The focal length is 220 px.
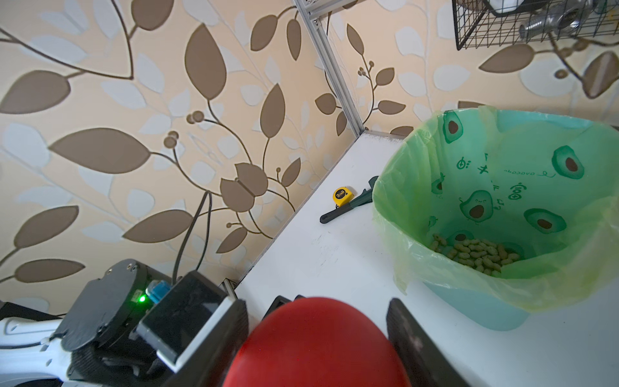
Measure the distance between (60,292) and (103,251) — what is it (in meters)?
0.117

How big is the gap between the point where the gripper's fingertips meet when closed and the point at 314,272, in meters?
0.527

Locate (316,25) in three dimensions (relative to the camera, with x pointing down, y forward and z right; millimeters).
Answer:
(-468, 663, 4)

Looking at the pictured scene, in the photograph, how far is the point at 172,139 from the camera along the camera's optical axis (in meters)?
0.557

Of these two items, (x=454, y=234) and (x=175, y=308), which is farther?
(x=454, y=234)

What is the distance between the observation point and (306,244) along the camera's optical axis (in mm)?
673

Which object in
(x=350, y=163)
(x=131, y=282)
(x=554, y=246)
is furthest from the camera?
(x=350, y=163)

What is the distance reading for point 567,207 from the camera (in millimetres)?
296

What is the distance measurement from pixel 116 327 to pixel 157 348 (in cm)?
7.6

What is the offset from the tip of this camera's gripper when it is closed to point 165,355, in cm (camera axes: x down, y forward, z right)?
(1.8, 0.1, -6.7)

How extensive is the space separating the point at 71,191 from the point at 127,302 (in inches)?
20.58

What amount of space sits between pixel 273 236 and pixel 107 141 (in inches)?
21.00

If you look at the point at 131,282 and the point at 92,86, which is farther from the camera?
the point at 92,86

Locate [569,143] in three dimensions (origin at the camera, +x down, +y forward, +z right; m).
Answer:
(-0.050, 0.253, 0.298)

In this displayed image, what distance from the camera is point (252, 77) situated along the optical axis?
62.6 centimetres

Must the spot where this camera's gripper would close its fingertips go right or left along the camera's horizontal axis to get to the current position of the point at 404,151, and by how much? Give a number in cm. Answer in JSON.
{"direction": "right", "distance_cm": 13.9}

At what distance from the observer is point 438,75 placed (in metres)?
0.523

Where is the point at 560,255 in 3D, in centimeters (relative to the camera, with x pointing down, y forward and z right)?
(5.6, 19.3, 22.0)

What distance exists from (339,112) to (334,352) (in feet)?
2.760

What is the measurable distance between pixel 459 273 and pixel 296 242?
53.2 centimetres

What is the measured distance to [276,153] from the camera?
736mm

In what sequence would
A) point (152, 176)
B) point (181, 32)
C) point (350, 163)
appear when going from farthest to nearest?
point (350, 163)
point (152, 176)
point (181, 32)

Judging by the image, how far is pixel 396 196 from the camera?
1.112ft

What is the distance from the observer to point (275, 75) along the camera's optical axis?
2.171ft

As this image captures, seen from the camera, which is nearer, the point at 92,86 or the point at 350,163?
the point at 92,86

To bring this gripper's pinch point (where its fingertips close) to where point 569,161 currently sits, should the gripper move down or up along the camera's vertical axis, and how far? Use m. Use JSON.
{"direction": "up", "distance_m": 0.083}

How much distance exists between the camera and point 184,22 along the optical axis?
506 mm
